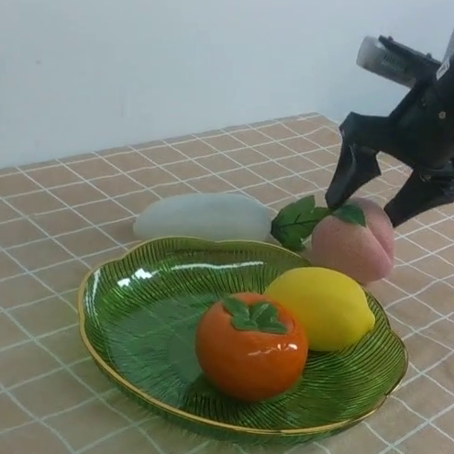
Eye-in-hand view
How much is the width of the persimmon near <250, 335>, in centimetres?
8.0
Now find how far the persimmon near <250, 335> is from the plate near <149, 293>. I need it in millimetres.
139
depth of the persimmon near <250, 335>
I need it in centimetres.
56.4
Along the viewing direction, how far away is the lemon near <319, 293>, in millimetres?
628
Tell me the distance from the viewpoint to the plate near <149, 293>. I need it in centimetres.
67.1
